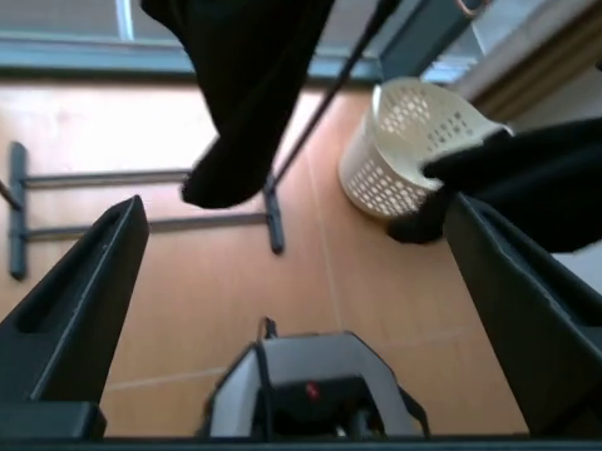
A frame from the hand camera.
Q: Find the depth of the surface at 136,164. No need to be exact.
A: It's roughly 126 centimetres from the lens.
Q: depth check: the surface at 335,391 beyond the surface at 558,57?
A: nope
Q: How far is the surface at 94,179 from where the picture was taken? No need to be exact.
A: I'd say 120 centimetres.
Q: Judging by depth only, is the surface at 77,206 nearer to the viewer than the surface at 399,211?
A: yep
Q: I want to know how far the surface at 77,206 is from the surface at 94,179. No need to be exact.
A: About 10 centimetres, straight-line.
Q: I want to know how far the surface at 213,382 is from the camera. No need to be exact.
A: Somewhere near 113 centimetres.
